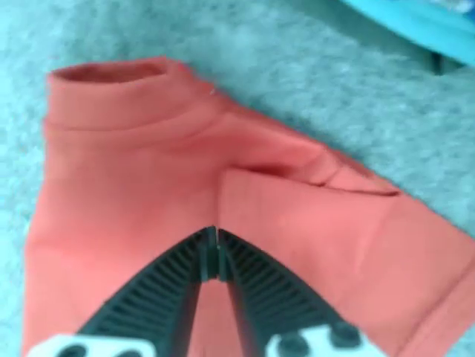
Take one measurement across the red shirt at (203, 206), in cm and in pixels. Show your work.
True span ~ 16.6 cm
Opposite edges: (37, 204), (428, 209)
Apparent span = sqrt((428 - 37)**2 + (209 - 204)**2) = 391 px
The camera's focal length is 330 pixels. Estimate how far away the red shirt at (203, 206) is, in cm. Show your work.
Distance from the camera = focal length * true span / apparent span = 330 * 16.6 / 391 = 14.0 cm
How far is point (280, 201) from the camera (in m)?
0.140
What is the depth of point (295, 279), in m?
0.100
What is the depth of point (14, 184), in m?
0.173
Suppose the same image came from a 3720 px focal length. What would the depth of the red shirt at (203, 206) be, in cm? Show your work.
Distance from the camera = focal length * true span / apparent span = 3720 * 16.6 / 391 = 157.9 cm
